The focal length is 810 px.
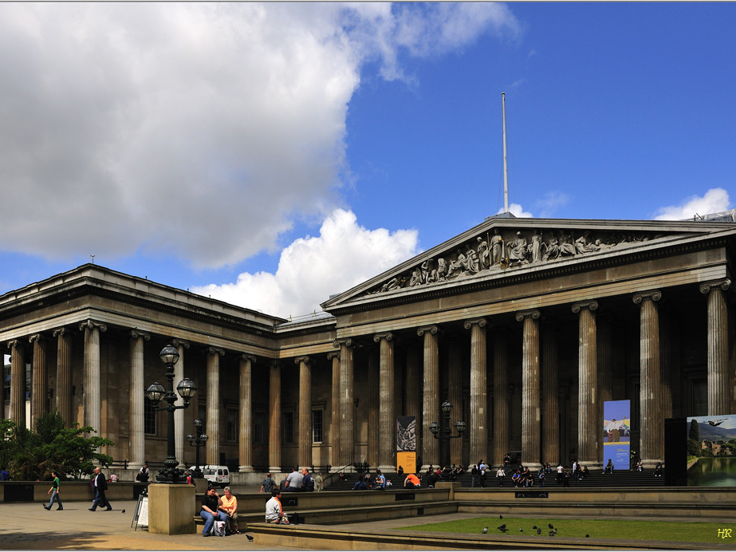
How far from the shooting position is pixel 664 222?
41.9 metres

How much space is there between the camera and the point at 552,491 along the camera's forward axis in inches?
1348

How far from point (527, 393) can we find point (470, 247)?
381 inches

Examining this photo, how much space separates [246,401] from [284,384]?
7.18 meters

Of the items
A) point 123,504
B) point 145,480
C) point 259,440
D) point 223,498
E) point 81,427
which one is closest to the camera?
point 223,498

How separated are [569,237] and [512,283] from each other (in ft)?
14.4

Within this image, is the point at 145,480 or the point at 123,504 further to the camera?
the point at 145,480

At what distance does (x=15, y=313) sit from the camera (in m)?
55.1

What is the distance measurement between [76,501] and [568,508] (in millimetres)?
21581

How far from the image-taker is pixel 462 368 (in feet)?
181

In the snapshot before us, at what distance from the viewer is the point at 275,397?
63.9 metres

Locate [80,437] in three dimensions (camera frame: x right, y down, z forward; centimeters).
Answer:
(-1561, 876, 4388)

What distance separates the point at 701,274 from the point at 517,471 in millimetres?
14187

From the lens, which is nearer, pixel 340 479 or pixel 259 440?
pixel 340 479

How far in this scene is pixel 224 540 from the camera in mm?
20714

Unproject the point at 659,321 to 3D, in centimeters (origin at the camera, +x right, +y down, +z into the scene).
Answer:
(1604, 252, 4468)

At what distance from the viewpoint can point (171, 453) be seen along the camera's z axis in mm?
23454

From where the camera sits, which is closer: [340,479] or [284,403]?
[340,479]

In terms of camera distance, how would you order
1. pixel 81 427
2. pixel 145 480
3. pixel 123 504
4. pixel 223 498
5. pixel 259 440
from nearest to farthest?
pixel 223 498, pixel 123 504, pixel 145 480, pixel 81 427, pixel 259 440

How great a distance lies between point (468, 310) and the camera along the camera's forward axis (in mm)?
49909

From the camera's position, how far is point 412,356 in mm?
56236

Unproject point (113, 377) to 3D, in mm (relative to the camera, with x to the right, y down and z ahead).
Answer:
(-16789, 6713, 53441)

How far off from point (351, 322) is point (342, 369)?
3274mm
